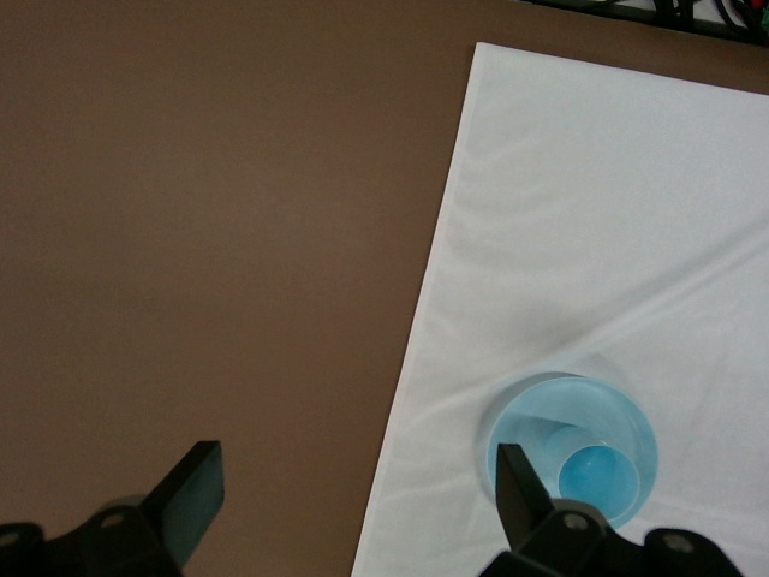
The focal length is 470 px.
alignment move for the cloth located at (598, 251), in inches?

right by 9.5 inches, up by 3.1 inches

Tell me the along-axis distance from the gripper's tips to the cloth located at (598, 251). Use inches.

14.0 inches

